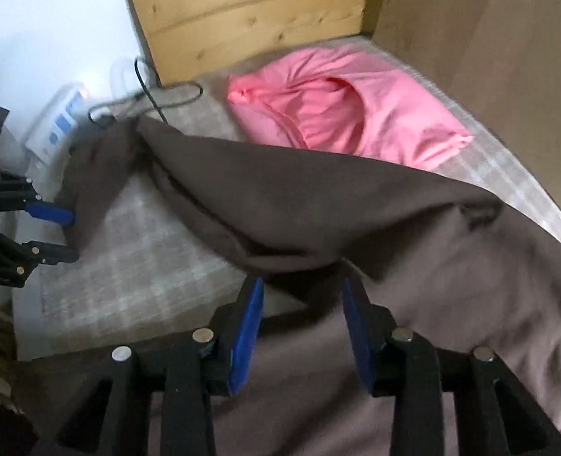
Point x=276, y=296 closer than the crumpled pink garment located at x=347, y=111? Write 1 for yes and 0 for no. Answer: 1
